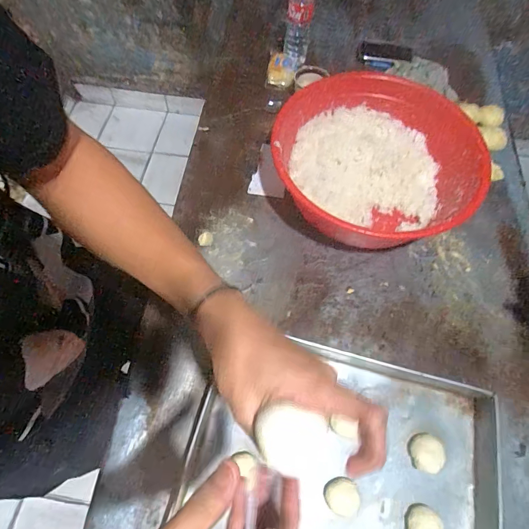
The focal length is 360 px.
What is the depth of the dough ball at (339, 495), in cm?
56.7
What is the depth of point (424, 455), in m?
0.58
